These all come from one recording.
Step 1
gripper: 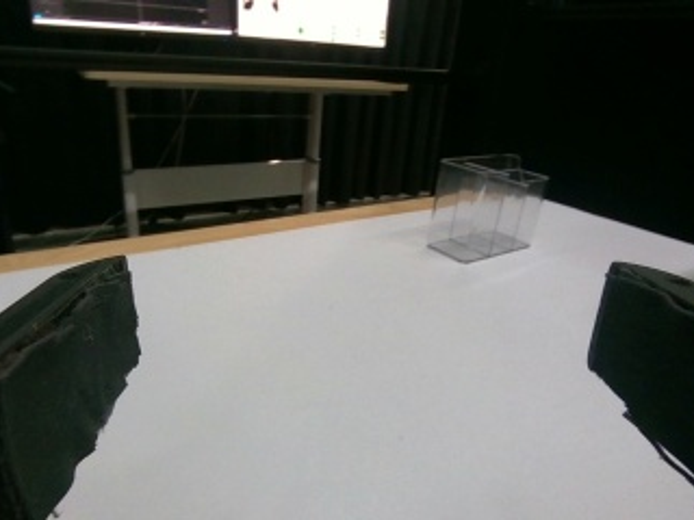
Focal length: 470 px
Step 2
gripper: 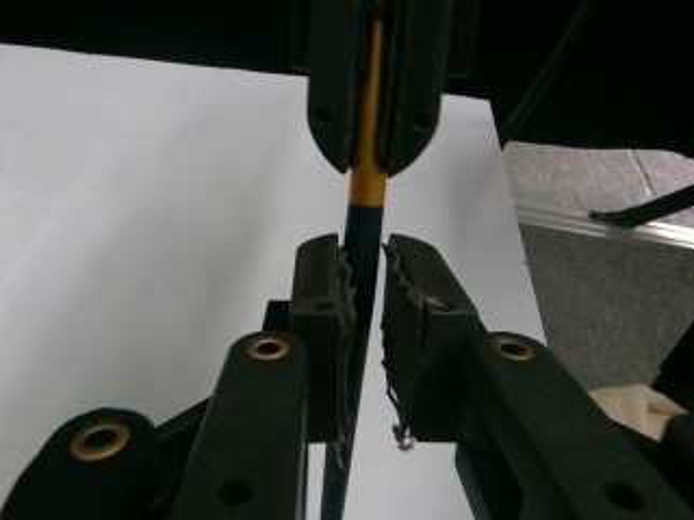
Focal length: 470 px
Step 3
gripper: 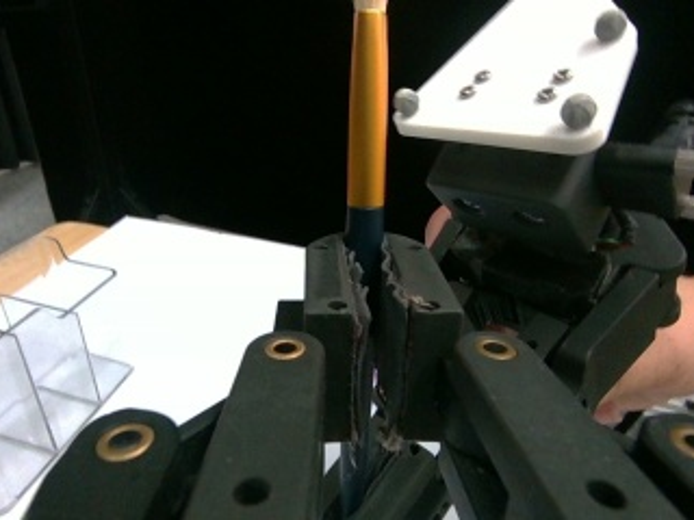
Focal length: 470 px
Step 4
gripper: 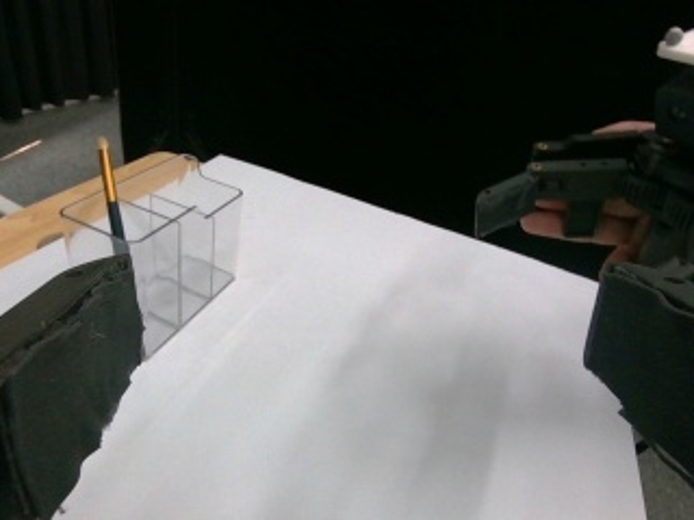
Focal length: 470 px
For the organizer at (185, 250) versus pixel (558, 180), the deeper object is the organizer at (185, 250).
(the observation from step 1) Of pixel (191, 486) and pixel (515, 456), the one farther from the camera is pixel (515, 456).
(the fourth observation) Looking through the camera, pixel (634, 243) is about 10.4 in away.
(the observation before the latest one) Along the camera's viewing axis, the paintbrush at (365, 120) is 3.6 in out.
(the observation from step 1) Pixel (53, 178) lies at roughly 76.4 in from the camera.
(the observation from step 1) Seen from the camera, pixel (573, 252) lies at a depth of 23.1 in.
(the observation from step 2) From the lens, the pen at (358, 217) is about 3.4 in away.
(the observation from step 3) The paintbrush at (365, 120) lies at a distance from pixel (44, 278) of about 11.7 in.
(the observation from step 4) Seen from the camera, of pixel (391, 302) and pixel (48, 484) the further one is pixel (391, 302).
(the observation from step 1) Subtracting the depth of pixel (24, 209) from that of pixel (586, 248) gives -51.2 in.
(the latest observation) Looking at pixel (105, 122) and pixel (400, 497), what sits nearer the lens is pixel (400, 497).
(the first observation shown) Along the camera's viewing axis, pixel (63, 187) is 77.8 in out.
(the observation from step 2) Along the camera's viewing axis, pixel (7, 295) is 9.7 in out.
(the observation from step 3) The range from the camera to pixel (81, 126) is 50.5 in.
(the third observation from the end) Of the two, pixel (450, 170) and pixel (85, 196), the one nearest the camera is pixel (85, 196).
